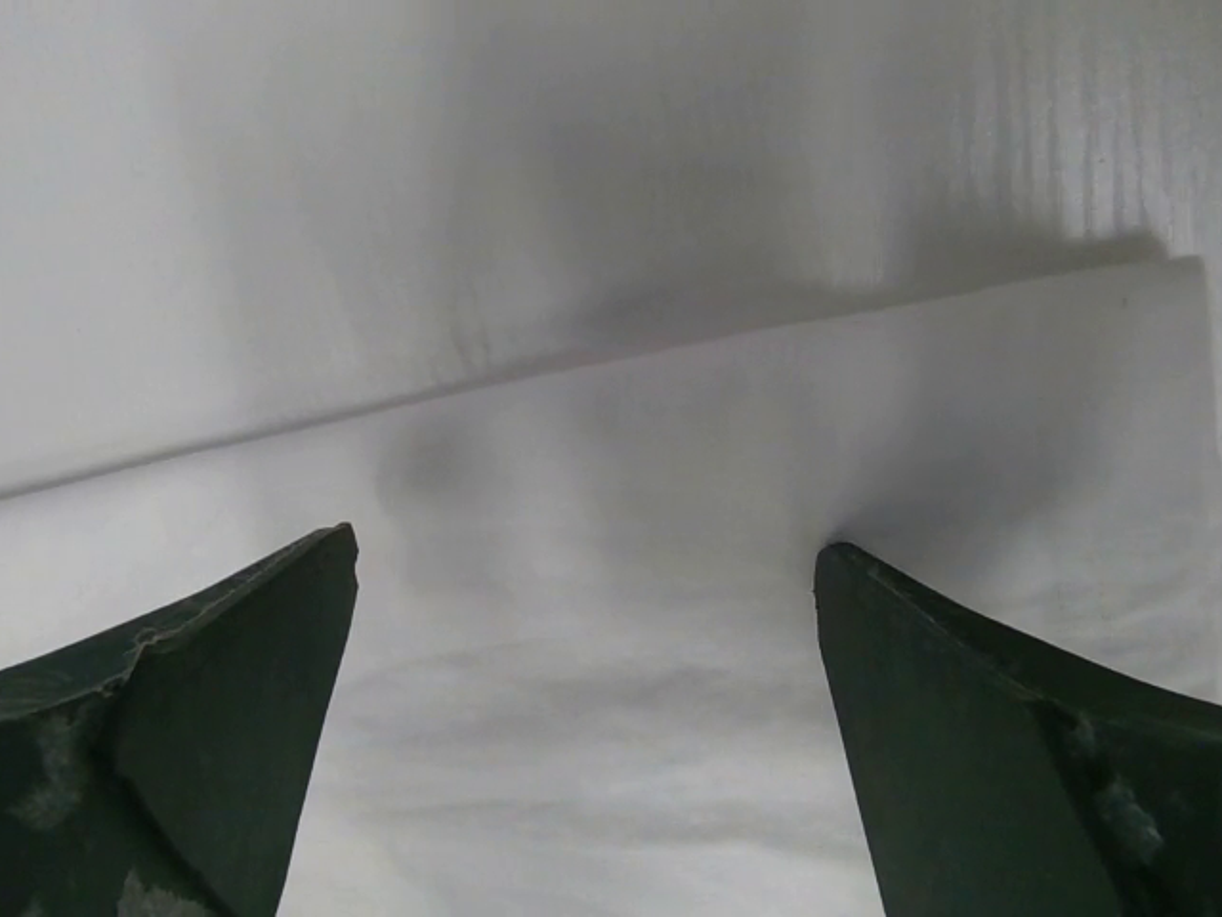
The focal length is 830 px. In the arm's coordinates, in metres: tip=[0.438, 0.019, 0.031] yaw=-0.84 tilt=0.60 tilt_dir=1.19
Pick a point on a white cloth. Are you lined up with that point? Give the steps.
White cloth: at (585, 765)
Going straight down, the gripper lands at: (608, 517)
Error right in the image ≈ -0.006 m
Error up in the image ≈ -0.065 m
Image right, in the arm's axes = (cos(yaw), sin(yaw)) = (cos(-0.84), sin(-0.84)) = (0.667, -0.745)
Image up, in the arm's axes = (-sin(yaw), cos(yaw)) = (0.745, 0.667)
Move = error right × image right + error up × image up = -0.006 × (0.667, -0.745) + (-0.065) × (0.745, 0.667) = (-0.052, -0.039) m
New position = tip + move = (0.438, 0.019) + (-0.052, -0.039) = (0.386, -0.020) m
Length of the move = √((-0.052)² + (-0.039)²) = 0.065 m
Lined up (within 0.02 m)? 0.065 ≥ 0.02, so no
